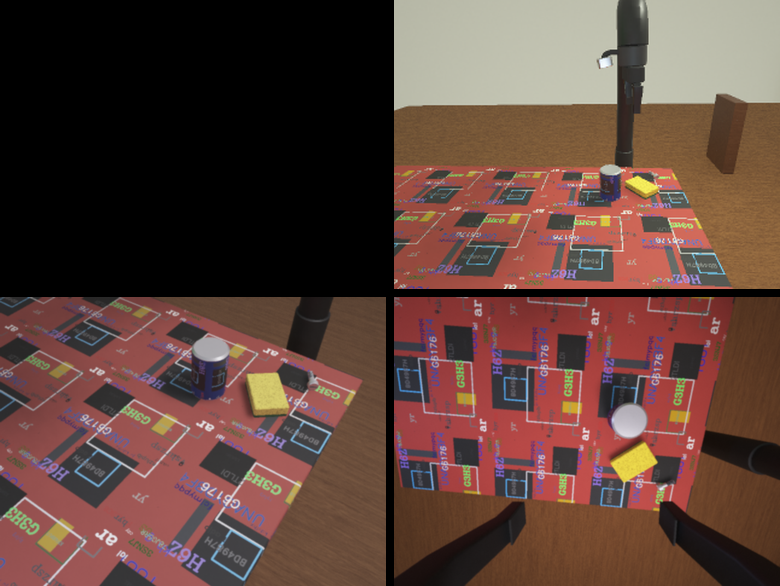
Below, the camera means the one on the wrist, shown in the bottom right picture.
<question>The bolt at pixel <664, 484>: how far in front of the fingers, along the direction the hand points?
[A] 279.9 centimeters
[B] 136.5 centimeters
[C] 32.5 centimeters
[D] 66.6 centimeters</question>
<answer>[C]</answer>
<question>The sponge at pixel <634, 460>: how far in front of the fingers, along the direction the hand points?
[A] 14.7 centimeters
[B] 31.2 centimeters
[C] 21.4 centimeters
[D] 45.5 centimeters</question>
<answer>[B]</answer>
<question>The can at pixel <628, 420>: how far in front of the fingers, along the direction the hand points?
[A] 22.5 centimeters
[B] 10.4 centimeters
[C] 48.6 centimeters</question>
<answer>[A]</answer>
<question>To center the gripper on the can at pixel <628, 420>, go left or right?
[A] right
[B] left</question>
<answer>[A]</answer>
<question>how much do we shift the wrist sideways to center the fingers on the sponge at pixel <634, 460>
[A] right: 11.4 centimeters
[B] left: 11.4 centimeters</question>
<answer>[A]</answer>
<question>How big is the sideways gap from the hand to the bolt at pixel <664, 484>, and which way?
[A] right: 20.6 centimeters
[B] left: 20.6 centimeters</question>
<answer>[A]</answer>
